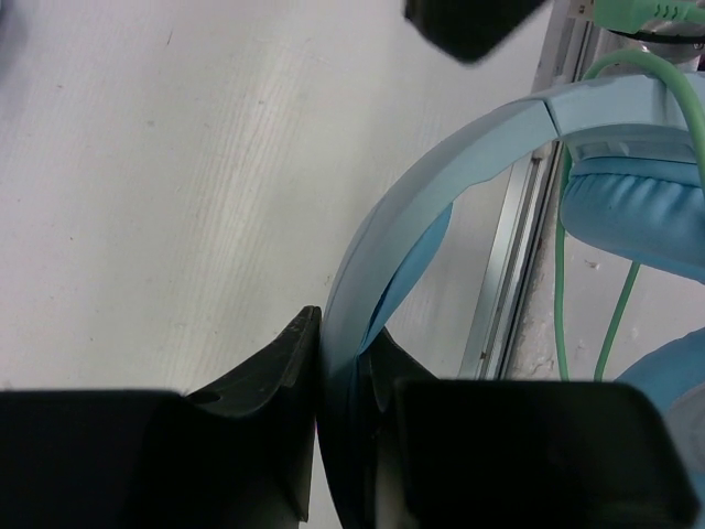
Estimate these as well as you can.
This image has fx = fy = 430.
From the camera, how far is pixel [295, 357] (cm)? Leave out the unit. 9.8
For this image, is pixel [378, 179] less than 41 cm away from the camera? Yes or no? Yes.
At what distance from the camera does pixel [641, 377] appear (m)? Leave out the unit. 0.170
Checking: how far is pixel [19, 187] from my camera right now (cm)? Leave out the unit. 28.8
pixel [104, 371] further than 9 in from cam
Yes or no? Yes.
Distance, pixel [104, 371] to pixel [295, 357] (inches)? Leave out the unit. 10.2
